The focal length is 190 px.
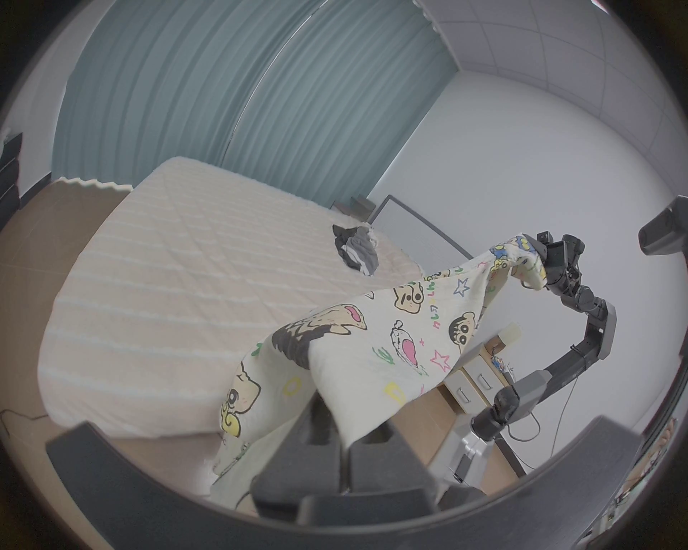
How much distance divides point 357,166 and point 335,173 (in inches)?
10.96

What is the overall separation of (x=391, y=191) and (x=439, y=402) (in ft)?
6.929

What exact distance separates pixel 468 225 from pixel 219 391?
1838mm

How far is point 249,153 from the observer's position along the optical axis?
128.3 centimetres

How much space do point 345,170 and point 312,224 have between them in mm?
1102

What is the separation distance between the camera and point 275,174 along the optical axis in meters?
1.530

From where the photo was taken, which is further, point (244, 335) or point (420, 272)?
point (420, 272)

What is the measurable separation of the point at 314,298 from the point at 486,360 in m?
1.231

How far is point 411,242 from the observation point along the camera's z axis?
1.760 m

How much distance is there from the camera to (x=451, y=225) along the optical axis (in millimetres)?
1499

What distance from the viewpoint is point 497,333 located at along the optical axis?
1144mm

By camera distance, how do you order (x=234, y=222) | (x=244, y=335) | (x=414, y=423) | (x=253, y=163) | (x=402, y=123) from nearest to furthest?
1. (x=244, y=335)
2. (x=234, y=222)
3. (x=414, y=423)
4. (x=253, y=163)
5. (x=402, y=123)

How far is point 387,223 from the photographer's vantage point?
1.991 m

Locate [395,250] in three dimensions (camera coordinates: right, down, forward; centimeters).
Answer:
(43.6, -20.1, 150.1)

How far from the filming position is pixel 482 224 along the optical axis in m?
1.303

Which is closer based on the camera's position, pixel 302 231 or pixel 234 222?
pixel 234 222

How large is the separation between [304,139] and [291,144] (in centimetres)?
13.0

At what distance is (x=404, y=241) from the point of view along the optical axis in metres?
1.821

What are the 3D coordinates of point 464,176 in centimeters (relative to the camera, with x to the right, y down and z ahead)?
(113.7, -92.1, 142.7)

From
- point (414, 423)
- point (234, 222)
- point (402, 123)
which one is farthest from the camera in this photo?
point (402, 123)

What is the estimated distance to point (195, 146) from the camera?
1007mm

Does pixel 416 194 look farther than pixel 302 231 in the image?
Yes

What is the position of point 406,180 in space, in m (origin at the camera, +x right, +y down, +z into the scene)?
(0.707, -1.058, 1.890)
